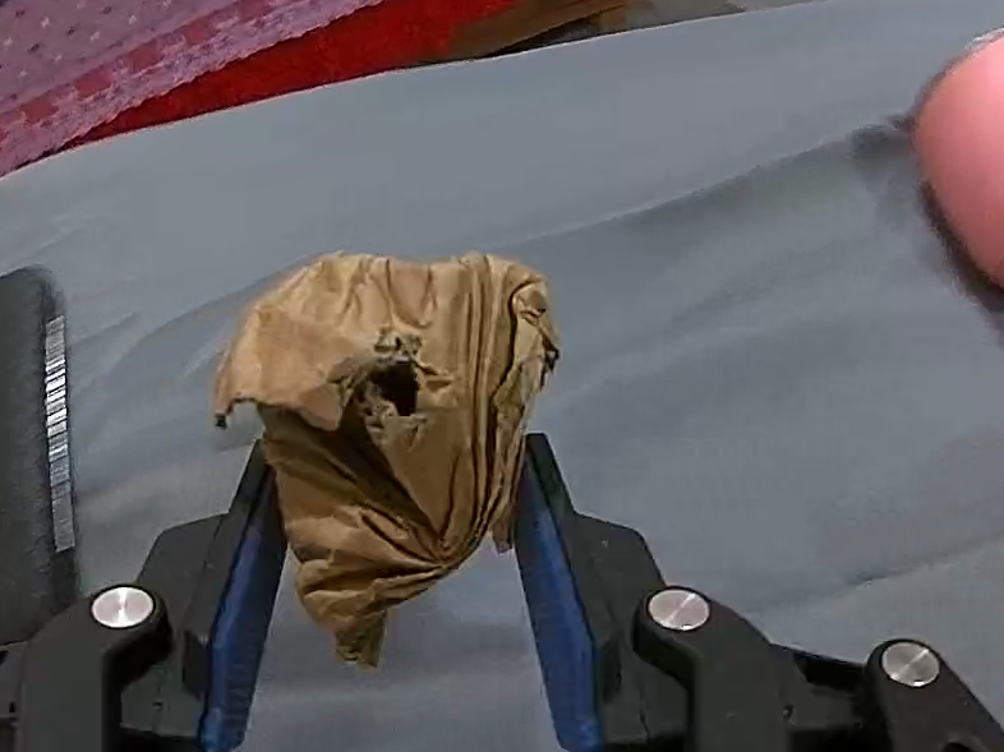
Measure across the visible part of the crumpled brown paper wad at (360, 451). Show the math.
Real span ≈ 4.9 cm
Opposite edges: (312, 618), (417, 259)
Apparent span = √((417 − 312)² + (618 − 259)²) = 374 px
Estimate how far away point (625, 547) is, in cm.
8.8
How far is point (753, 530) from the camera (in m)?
0.187
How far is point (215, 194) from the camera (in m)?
0.316
